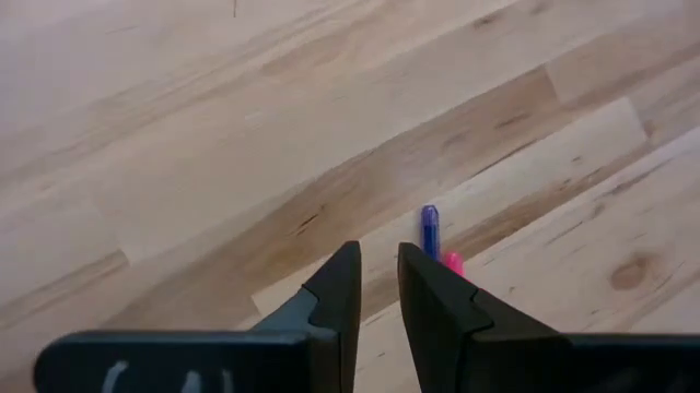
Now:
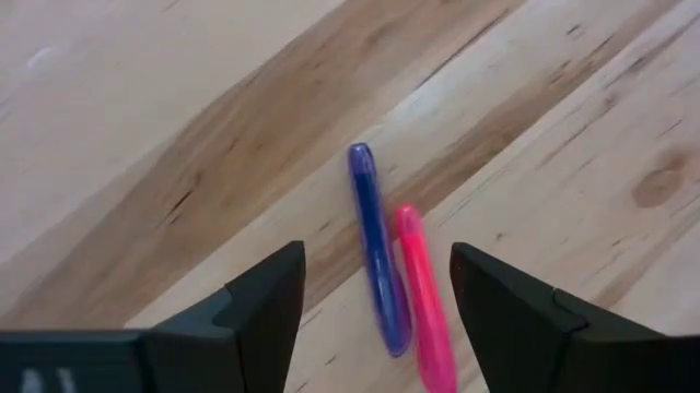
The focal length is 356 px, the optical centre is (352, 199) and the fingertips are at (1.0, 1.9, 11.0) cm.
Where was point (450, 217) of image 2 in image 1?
[481, 267]
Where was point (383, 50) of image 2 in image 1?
[453, 150]
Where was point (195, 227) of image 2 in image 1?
[314, 238]
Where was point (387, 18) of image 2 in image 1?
[461, 130]
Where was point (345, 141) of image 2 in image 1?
[421, 202]
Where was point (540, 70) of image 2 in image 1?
[552, 181]
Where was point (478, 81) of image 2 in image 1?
[511, 180]
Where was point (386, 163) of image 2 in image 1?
[446, 221]
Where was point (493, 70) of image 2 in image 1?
[521, 175]
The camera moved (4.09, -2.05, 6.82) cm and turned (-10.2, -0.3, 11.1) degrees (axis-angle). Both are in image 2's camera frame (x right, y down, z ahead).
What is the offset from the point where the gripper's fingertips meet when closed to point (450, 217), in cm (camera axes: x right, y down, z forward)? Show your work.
In image 1: (481, 267)
Lens distortion: small
With the camera's turn undone = (481, 267) rotated by (10.2, 0.3, -11.1) degrees = (486, 177)
Disparity in y = 177 - 217 = -40 px
Pixels from centre = 177 - 199 = -22 px
Depth = (focal length * move down - pixels from centre * move ahead) / disparity = (356 * (-2.05) - (-22) * 6.82) / (-40) = (-729.8 - (-150.04)) / (-40) = -579.76 / (-40) = 14.5 cm
Right of the camera = (x - centre x) * depth / focal length = (450 - 352) * 14.5 / 356 = 4.0 cm
Down from the camera = (y - centre y) * depth / focal length = (217 - 199) * 14.5 / 356 = 0.7 cm
Offset = (right, down, depth) - fingertips = (4.0, 0.7, 14.5) - (1.0, 1.9, 11.0) = (3.0, -1.2, 3.5) cm
Between the fingers? no
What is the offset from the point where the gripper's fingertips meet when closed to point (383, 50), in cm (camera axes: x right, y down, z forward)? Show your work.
In image 1: (453, 150)
Lens distortion: small
With the camera's turn undone = (453, 150) rotated by (10.2, 0.3, -11.1) degrees = (442, 63)
Disparity in x = 442 - 383 = 59 px
Pixels from centre = 442 - 352 = 90 px
Depth = (focal length * move right - pixels from centre * move ahead) / disparity = (356 * 4.09 - 90 * 6.82) / 59 = (1456.04 - 613.8) / 59 = 842.24 / 59 = 14.3 cm
Right of the camera = (x - centre x) * depth / focal length = (383 - 352) * 14.3 / 356 = 1.2 cm
Down from the camera = (y - centre y) * depth / focal length = (50 - 199) * 14.3 / 356 = -6.0 cm
Offset = (right, down, depth) - fingertips = (1.2, -6.0, 14.3) - (1.0, 1.9, 11.0) = (0.2, -7.9, 3.3) cm
Between the fingers? no
